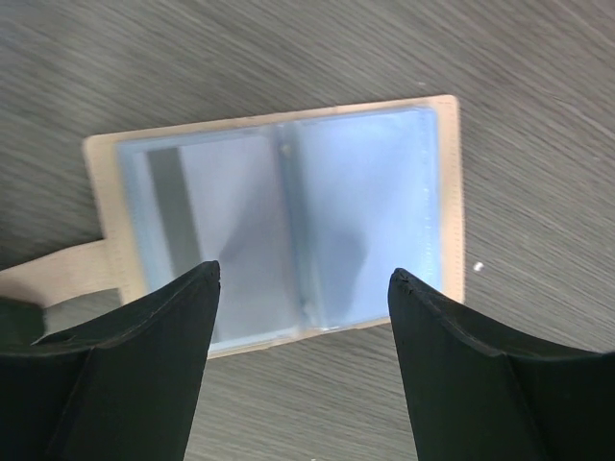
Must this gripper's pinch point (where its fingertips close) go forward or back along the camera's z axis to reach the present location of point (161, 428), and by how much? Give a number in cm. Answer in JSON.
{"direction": "back", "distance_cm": 5.6}

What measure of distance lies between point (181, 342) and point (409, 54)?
0.148 m

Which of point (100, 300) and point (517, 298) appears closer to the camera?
point (100, 300)

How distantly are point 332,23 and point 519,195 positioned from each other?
12.4cm

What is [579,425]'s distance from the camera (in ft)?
0.164

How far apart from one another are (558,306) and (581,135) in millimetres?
93

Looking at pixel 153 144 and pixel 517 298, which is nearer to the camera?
pixel 153 144

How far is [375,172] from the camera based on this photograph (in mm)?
171

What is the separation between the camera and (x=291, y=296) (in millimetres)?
175

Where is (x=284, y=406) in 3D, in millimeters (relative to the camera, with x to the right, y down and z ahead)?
(-12, 90, 190)

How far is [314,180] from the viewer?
0.166 meters

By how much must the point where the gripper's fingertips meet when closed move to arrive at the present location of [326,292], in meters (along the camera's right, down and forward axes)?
(0.011, 0.011, 0.029)

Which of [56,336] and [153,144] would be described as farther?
[153,144]

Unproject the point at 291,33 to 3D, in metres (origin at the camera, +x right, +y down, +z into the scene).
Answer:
(-0.007, -0.081, 0.154)

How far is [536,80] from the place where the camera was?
7.03 inches

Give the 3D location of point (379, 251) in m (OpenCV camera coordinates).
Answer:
(0.033, 0.010, 0.179)

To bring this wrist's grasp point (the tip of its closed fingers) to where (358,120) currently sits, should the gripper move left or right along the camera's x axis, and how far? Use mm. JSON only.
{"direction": "right", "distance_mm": 25}

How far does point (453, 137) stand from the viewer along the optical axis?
6.92 inches

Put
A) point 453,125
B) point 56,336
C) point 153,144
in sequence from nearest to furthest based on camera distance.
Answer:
point 56,336
point 153,144
point 453,125

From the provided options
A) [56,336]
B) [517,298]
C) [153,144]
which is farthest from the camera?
[517,298]

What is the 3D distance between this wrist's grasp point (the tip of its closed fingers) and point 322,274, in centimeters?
2.8

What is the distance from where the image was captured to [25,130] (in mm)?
143

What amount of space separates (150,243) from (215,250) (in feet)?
0.090

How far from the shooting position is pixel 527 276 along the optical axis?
0.201 metres

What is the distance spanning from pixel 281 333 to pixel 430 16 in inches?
6.23

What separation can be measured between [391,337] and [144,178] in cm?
13.9

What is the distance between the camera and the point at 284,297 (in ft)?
0.572
